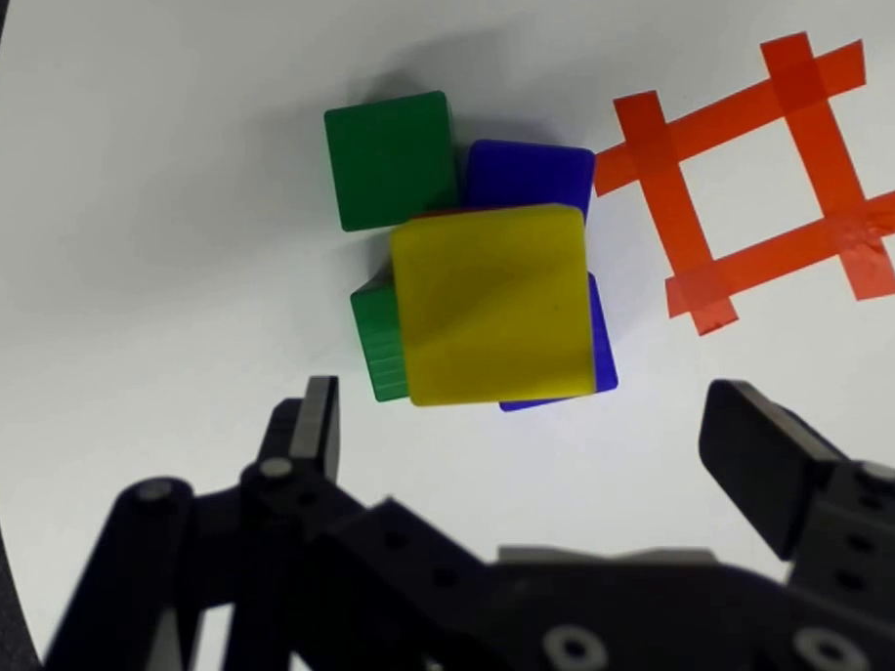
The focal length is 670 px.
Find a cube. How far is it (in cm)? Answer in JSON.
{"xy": [391, 145], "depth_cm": 26.8}
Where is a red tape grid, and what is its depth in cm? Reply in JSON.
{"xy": [812, 78], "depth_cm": 28.7}
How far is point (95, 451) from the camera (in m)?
0.374
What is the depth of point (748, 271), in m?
0.306
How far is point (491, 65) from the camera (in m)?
0.304
